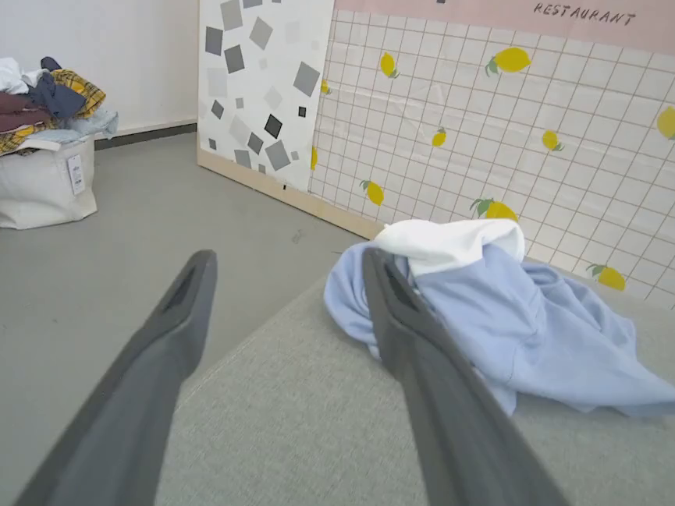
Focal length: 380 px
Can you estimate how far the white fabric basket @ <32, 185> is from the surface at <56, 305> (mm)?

Just about 396 mm.

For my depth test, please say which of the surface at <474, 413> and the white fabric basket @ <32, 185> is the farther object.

The farther one is the white fabric basket @ <32, 185>.

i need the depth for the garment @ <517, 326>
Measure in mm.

315 mm, roughly.

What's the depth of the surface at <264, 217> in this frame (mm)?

The depth is 1307 mm.

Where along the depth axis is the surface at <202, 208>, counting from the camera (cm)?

129.1 cm.

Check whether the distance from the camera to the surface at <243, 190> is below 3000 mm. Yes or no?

yes

